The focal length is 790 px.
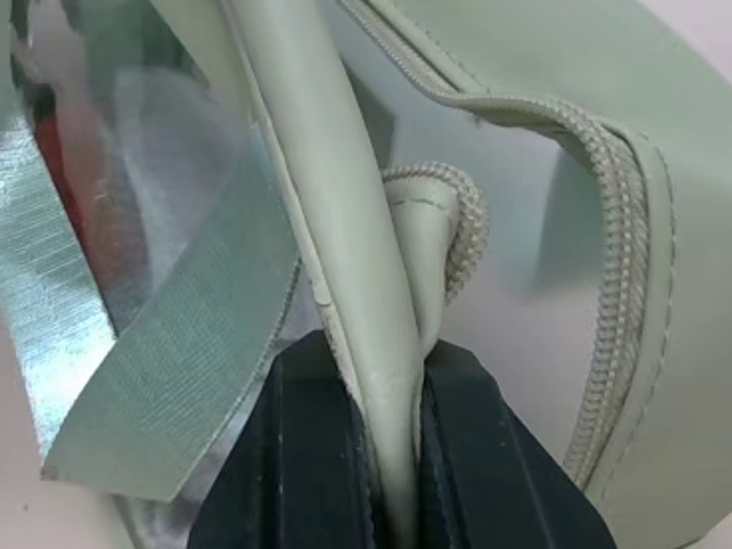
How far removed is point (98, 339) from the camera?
0.538 feet

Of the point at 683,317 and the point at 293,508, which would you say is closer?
the point at 293,508

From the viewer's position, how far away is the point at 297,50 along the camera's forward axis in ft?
0.289

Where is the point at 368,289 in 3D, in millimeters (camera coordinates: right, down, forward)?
(0, 1, 77)

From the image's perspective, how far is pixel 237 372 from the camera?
11.1 cm

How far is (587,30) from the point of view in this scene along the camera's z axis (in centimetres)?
12.3

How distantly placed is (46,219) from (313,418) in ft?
0.400

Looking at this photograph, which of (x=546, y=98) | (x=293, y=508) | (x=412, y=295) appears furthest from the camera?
(x=546, y=98)

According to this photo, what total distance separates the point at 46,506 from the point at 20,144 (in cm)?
9.6

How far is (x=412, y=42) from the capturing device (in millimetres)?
128

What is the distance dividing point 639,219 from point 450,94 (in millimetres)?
39

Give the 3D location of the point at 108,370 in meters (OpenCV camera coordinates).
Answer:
(-0.042, 0.016, 0.126)

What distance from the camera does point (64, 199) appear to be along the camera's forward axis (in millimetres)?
174

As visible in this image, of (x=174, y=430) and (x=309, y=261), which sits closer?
(x=309, y=261)

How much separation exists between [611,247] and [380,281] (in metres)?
0.031

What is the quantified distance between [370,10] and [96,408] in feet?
0.266

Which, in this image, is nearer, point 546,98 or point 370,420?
point 370,420

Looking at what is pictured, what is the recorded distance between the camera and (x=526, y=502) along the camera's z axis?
0.214ft

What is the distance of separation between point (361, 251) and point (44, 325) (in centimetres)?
10.4

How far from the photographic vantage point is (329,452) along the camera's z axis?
65 millimetres

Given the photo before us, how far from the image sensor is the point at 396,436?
0.236 ft

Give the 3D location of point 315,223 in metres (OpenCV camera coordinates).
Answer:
(-0.005, -0.005, 0.081)

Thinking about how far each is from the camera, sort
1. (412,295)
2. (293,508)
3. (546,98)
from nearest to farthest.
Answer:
(293,508), (412,295), (546,98)
